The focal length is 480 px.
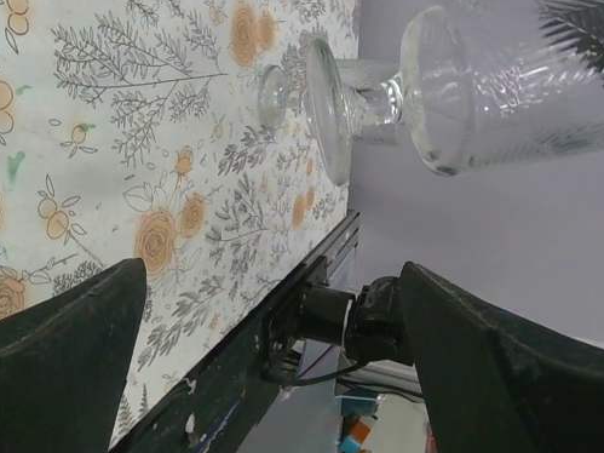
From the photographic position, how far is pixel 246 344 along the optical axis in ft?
1.446

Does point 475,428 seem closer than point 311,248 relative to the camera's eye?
Yes

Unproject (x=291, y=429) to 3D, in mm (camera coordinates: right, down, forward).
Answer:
(-15, 264, 623)

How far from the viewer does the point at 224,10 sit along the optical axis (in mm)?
313

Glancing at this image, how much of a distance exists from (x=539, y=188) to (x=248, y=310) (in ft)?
1.621

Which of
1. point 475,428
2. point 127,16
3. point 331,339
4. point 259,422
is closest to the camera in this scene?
point 475,428

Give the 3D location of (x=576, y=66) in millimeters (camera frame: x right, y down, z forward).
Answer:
(91, -53, 160)

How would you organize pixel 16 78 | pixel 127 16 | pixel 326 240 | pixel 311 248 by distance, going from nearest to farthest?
pixel 16 78
pixel 127 16
pixel 311 248
pixel 326 240

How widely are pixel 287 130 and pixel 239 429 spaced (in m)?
0.289

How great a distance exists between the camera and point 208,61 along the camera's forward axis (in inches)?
12.04

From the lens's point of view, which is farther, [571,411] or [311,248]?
[311,248]

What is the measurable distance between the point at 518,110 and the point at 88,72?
180 millimetres

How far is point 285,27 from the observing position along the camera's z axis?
41.7 cm

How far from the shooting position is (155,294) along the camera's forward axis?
28.6 centimetres

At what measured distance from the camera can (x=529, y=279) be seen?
748 millimetres

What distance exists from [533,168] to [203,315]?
554mm

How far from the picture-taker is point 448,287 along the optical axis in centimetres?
11.7

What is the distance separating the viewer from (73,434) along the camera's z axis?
9.7cm

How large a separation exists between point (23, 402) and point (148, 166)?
0.651 ft

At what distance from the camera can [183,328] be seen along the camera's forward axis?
0.324 m

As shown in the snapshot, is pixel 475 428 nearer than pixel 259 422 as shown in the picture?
Yes

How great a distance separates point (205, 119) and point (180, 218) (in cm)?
6.8

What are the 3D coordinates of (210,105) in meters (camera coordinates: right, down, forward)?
(-0.062, -0.081, 0.316)
